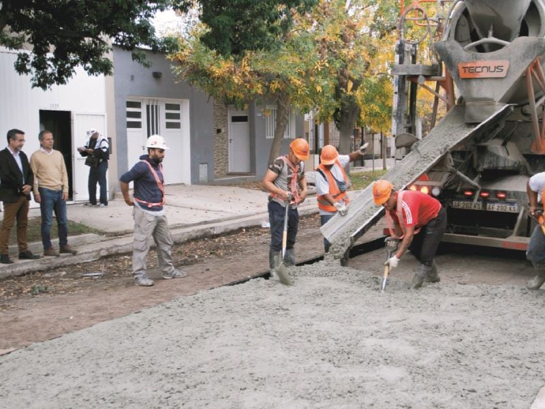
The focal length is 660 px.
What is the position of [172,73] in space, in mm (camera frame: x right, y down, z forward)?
(-2581, -3374, 17156)

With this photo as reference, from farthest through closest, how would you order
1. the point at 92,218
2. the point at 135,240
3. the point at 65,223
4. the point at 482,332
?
the point at 92,218, the point at 65,223, the point at 135,240, the point at 482,332

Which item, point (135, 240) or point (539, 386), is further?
point (135, 240)

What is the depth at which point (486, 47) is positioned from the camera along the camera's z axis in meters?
8.53

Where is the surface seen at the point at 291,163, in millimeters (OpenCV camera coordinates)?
(222, -487, 7844)

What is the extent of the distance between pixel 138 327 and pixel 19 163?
4064 millimetres

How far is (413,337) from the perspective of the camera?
5.38 metres

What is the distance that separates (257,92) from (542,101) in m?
8.75

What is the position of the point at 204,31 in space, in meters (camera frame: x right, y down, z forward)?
(-1.57, -3.96, 15.16)

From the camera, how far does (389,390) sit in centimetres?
426

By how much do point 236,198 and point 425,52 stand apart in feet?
19.4

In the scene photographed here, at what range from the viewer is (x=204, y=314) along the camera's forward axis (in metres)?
6.07

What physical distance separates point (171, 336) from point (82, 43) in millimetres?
7344

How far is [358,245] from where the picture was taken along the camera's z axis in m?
9.71

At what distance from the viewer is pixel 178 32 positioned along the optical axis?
1605 cm

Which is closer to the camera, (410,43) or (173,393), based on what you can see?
(173,393)

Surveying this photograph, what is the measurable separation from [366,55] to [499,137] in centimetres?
917

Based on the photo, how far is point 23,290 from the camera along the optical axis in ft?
25.9

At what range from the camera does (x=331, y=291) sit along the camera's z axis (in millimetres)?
6789

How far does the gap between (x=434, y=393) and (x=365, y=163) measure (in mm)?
25041

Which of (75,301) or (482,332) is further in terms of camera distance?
(75,301)

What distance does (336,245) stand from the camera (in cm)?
784

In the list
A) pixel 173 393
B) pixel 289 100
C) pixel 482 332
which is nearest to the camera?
pixel 173 393
